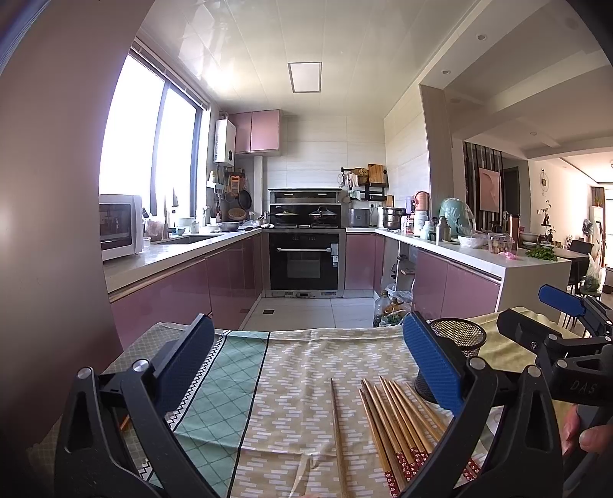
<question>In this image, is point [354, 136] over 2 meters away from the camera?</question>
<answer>yes</answer>
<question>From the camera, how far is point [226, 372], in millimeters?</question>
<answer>314 millimeters</answer>
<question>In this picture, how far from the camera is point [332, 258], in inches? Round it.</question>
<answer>100 inches</answer>
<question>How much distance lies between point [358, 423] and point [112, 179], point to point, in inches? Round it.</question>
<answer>66 inches</answer>
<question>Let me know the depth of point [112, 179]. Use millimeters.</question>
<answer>1053 millimeters</answer>
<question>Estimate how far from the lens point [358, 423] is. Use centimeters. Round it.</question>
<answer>22 centimeters</answer>
